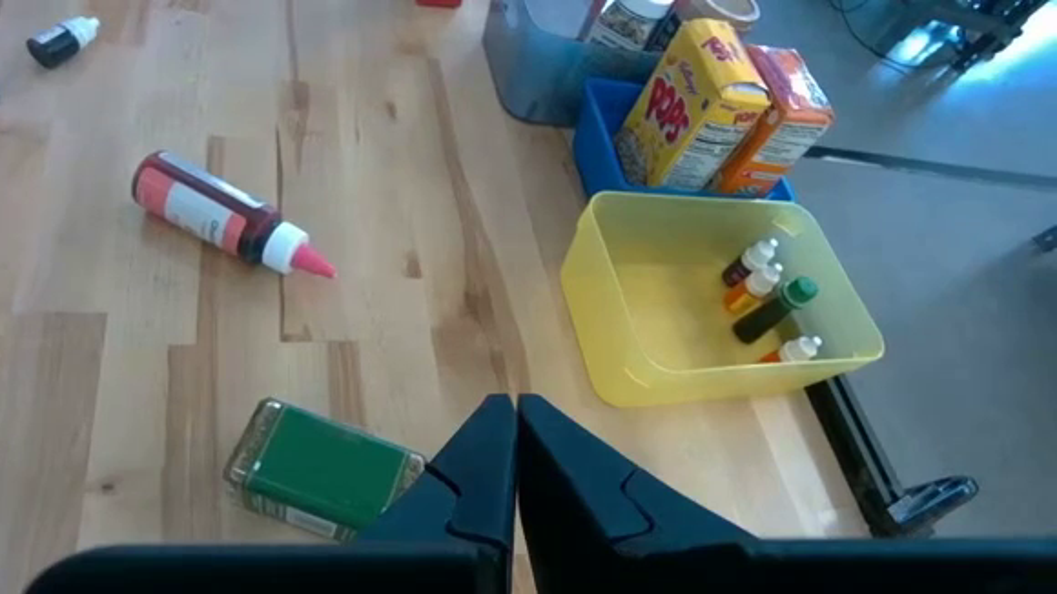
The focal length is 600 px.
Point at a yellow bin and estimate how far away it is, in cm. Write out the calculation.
Pixel: (658, 243)
Endpoints: (569, 304), (847, 278)
Span in the image = sqrt((847 - 569)^2 + (304 - 278)^2) = 279 px
Actual span ≈ 18.9 cm
Depth = focal length * actual span / span in the image = 600 * 18.9 / 279 = 40.6 cm
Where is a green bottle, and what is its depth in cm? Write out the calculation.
Pixel: (795, 294)
Endpoints: (738, 336), (813, 281)
Span in the image = sqrt((813 - 738)^2 + (336 - 281)^2) = 93 px
Actual span ≈ 6.4 cm
Depth = focal length * actual span / span in the image = 600 * 6.4 / 93 = 41.3 cm
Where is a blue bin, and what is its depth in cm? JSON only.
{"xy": [609, 97], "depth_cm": 45.4}
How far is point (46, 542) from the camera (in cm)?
25.5
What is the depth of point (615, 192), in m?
0.37
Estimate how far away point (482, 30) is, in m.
0.54
